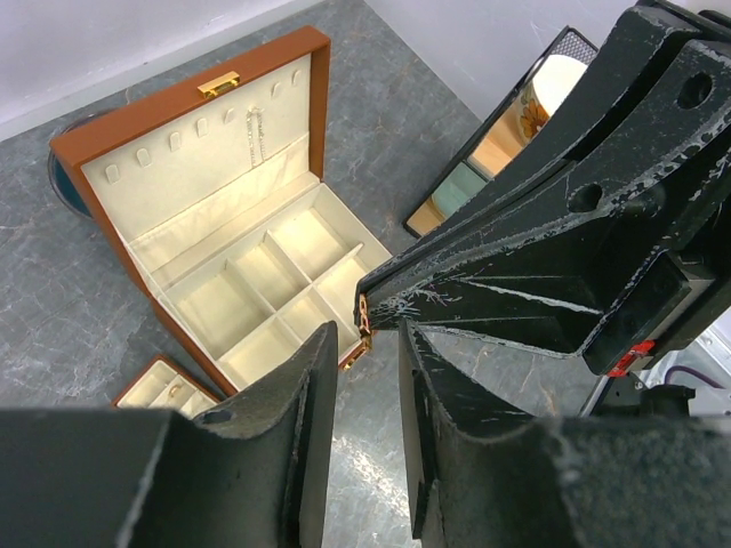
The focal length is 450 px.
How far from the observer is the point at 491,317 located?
0.161 metres

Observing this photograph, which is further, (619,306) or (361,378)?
(361,378)

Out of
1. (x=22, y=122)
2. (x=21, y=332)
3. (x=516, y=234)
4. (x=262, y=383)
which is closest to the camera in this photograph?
(x=262, y=383)

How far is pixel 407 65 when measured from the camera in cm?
72.5

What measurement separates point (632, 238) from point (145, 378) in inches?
17.00

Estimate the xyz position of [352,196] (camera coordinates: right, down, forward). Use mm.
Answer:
(-27, -105, 600)

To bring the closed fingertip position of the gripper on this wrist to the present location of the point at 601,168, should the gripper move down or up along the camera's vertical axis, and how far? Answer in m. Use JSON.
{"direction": "up", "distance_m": 0.047}

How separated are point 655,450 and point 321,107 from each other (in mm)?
458

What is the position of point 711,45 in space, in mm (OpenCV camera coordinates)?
(78, -53, 102)

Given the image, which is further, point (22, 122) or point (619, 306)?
point (22, 122)

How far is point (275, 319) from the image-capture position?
0.476 meters

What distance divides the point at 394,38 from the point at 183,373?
2.016 feet

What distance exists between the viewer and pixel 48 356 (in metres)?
0.422

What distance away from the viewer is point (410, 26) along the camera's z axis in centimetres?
76.2

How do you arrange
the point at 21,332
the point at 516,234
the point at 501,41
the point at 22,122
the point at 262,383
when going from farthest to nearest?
the point at 501,41, the point at 22,122, the point at 21,332, the point at 516,234, the point at 262,383

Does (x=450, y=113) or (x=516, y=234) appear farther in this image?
(x=450, y=113)

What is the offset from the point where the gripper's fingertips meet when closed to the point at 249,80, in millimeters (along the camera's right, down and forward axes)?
(-92, -167, 190)

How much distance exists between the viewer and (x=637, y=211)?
4.78 inches

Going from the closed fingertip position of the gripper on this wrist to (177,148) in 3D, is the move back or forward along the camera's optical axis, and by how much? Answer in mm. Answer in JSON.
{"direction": "forward", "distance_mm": 203}

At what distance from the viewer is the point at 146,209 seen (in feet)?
1.209

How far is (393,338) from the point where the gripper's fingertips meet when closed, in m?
0.405

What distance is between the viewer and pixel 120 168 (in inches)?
12.65

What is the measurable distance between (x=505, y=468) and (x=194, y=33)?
0.703 m

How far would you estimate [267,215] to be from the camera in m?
0.485

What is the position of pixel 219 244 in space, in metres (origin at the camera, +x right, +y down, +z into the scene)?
(-0.155, -0.031, 0.455)

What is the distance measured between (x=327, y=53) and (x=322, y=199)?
0.180 metres

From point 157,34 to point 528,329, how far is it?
61.2cm
